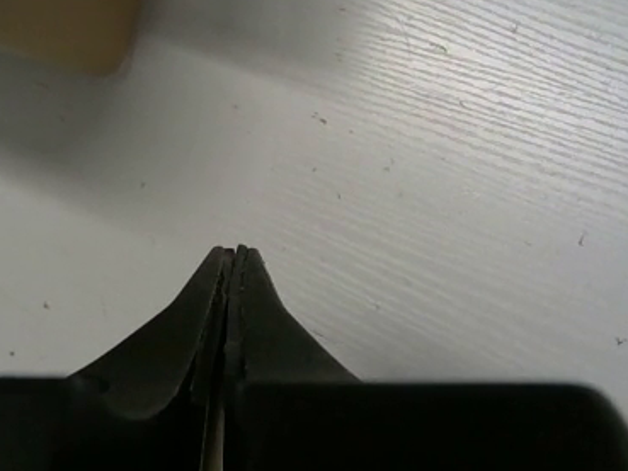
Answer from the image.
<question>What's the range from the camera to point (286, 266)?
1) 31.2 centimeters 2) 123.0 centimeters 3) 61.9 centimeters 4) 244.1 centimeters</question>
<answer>1</answer>
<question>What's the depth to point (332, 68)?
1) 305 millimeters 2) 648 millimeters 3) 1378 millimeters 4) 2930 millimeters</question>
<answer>1</answer>
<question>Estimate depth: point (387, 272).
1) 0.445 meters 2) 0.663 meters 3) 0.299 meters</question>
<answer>3</answer>
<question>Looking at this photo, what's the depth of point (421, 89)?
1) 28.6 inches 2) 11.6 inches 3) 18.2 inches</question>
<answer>2</answer>
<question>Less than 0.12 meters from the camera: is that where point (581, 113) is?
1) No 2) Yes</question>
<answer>1</answer>
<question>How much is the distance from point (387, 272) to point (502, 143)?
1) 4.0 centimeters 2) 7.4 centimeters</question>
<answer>2</answer>
